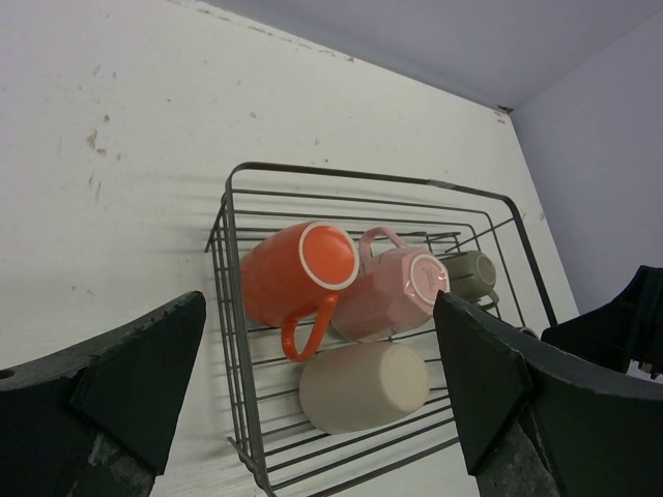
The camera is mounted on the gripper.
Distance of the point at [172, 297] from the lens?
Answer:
36.7 cm
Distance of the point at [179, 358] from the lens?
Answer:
12.7 cm
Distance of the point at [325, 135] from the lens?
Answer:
54.9 cm
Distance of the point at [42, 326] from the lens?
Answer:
30.6 cm
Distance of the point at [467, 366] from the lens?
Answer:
10.9 cm
